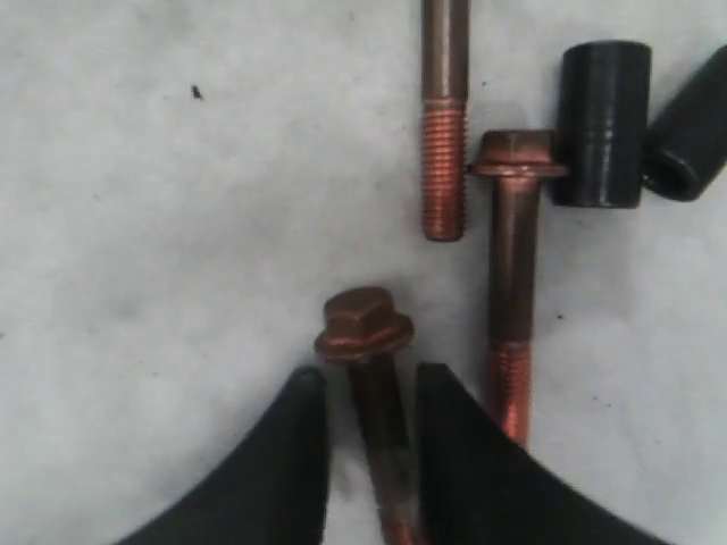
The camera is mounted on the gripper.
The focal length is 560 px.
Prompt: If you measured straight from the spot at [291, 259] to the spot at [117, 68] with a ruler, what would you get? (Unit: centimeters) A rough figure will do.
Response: Around 5 cm

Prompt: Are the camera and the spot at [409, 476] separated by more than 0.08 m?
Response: Yes

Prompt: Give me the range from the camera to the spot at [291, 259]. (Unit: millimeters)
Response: Around 115 mm

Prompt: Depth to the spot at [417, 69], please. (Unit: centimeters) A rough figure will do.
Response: Around 12 cm

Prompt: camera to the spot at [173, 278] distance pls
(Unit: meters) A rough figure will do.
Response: Around 0.11 m

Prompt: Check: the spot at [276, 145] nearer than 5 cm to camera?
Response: No

